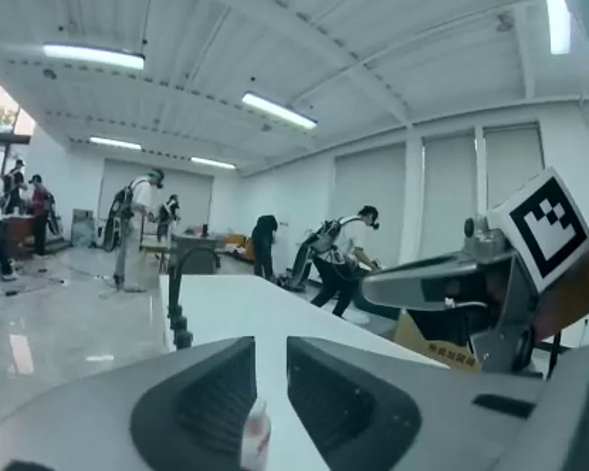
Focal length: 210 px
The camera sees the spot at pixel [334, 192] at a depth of 173.8in.
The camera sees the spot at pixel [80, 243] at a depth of 170.4in.
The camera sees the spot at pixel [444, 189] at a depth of 110.1in.
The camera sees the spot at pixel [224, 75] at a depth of 95.7in.
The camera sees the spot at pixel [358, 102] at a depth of 114.0in.
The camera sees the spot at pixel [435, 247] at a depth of 113.9in.
